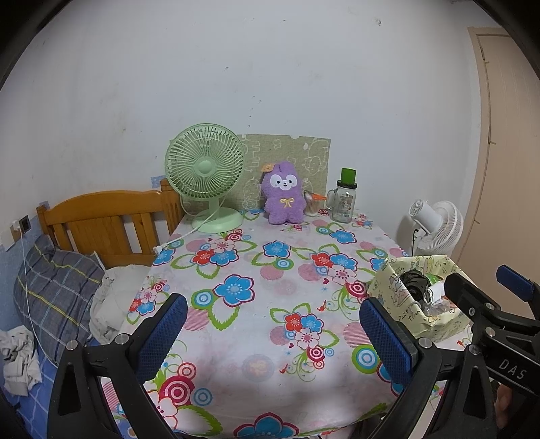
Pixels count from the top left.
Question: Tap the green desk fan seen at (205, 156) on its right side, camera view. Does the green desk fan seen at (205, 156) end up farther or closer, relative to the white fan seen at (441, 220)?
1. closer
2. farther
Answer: 2.

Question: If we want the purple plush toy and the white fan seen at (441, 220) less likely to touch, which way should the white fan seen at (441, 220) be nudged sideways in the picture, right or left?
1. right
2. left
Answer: 1.

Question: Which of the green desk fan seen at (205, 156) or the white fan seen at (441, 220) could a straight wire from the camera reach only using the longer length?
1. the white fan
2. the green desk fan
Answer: 1.

